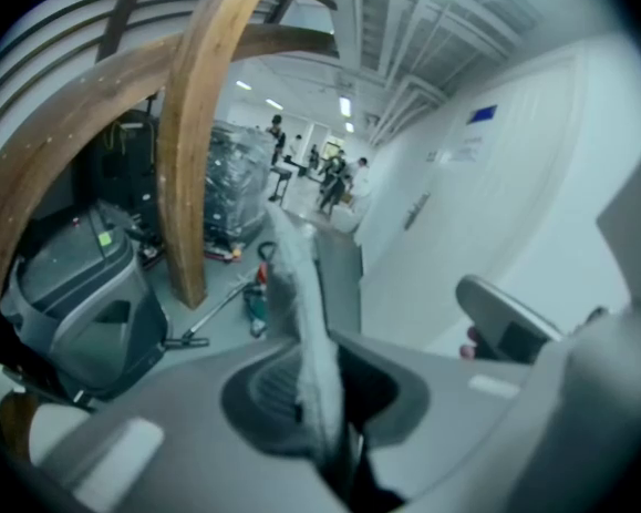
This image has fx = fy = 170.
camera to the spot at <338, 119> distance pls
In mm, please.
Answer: 3838 mm
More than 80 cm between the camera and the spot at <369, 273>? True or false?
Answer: True
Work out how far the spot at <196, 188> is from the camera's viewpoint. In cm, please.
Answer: 57.3 cm
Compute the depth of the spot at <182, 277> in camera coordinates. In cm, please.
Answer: 74.1 cm
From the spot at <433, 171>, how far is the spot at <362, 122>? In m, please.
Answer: 4.077 m
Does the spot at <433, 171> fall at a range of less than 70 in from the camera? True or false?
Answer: True
